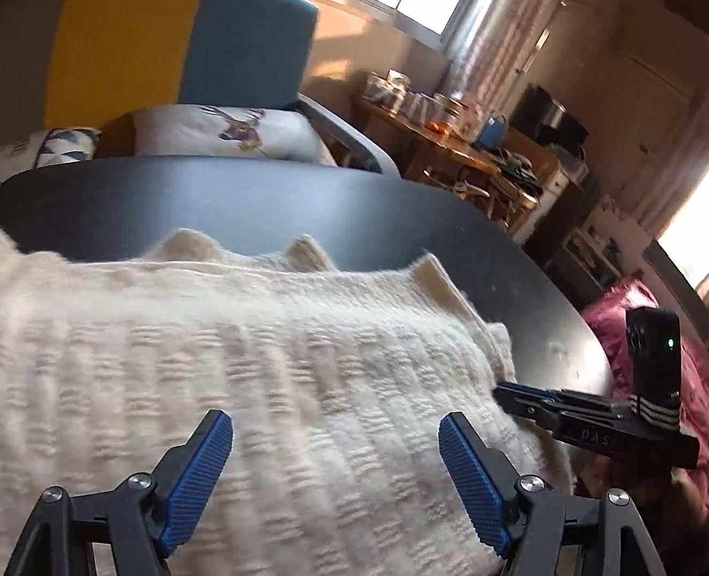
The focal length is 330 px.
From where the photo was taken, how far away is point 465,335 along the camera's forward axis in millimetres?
255

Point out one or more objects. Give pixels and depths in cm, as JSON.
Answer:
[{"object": "cluttered wooden desk", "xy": [443, 129], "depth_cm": 126.5}, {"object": "black padded table", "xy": [228, 199], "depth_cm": 34.3}, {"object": "cream knitted sweater", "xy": [228, 377], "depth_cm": 15.9}, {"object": "deer cushion", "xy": [228, 132], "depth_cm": 66.9}]

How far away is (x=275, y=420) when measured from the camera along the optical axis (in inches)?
5.98

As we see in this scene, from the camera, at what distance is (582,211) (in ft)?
7.233

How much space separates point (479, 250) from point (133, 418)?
525 mm

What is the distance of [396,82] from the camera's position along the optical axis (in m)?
1.250

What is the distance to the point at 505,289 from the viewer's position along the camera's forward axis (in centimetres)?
45.9

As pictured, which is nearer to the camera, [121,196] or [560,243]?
[121,196]

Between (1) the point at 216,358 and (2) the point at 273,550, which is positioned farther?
(1) the point at 216,358

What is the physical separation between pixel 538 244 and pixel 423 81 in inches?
66.68

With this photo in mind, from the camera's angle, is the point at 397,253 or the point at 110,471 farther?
the point at 397,253

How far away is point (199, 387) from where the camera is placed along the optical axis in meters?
0.148

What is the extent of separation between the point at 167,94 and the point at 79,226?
0.677 m

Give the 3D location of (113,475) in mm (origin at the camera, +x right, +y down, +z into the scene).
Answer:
(-104, 78, 97)

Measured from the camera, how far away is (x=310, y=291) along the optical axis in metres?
0.237

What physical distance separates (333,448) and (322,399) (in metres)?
0.029

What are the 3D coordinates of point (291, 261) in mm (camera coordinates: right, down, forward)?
(-51, -22, 268)

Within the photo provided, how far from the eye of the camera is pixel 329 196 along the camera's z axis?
44.2 cm
